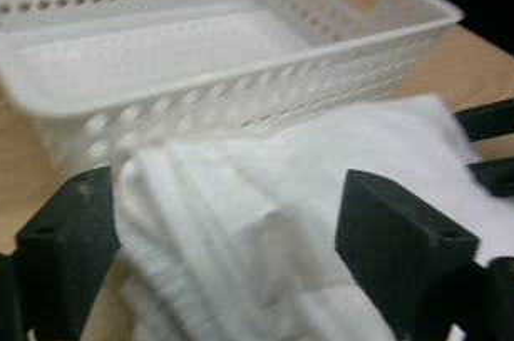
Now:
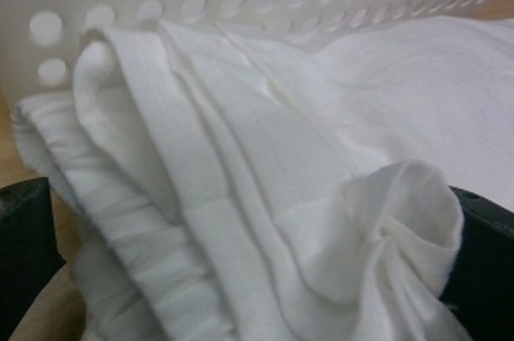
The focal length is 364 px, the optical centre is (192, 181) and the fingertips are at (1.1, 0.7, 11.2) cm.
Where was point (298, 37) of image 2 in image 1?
[257, 129]
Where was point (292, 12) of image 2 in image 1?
[251, 112]
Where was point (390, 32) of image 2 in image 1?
[318, 122]
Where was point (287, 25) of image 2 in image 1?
[249, 118]
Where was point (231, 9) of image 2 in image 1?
[210, 118]
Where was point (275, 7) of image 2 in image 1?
[239, 112]
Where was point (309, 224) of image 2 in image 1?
[253, 252]
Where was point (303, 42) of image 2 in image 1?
[260, 132]
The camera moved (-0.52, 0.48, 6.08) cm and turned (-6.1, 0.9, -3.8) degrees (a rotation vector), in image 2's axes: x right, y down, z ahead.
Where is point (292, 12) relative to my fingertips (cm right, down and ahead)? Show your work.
Same point in image 1: (251, 112)
Lens distortion: small
Corrected for the turn = (251, 112) rotated by (6.1, -0.9, 3.8) degrees = (252, 75)
Parallax in y = 75 - 12 = 63 px
Pixels from centre = 75 - 181 = -106 px
Depth = (focal length * move down - pixels from centre * move ahead) / parallax = (364 * 0.48 - (-106) * 6.08) / 63 = (174.72 - (-644.48)) / 63 = 819.2 / 63 = 13.0 cm
Right of the camera = (x - centre x) * depth / focal length = (292 - 192) * 13.0 / 364 = 3.6 cm
Down from the camera = (y - centre y) * depth / focal length = (12 - 181) * 13.0 / 364 = -6.0 cm
From the fingertips = (right, down, depth) - fingertips = (3.6, -6.0, 13.0) - (1.1, 0.7, 11.2) = (2.5, -6.7, 1.8) cm
Would closing now pinch that exact spot? no
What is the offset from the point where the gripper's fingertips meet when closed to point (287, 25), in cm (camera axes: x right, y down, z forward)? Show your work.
Same point in image 1: (249, 118)
Lens distortion: small
Corrected for the turn = (249, 118) rotated by (6.1, -0.9, 3.8) degrees = (250, 81)
Parallax in y = 81 - 25 = 56 px
Pixels from centre = 81 - 181 = -100 px
Depth = (focal length * move down - pixels from centre * move ahead) / parallax = (364 * 0.48 - (-100) * 6.08) / 56 = (174.72 - (-608)) / 56 = 782.72 / 56 = 14.0 cm
Right of the camera = (x - centre x) * depth / focal length = (287 - 192) * 14.0 / 364 = 3.7 cm
Down from the camera = (y - centre y) * depth / focal length = (25 - 181) * 14.0 / 364 = -6.0 cm
From the fingertips = (right, down, depth) - fingertips = (3.7, -6.0, 14.0) - (1.1, 0.7, 11.2) = (2.6, -6.7, 2.8) cm
Would closing now pinch that exact spot? no
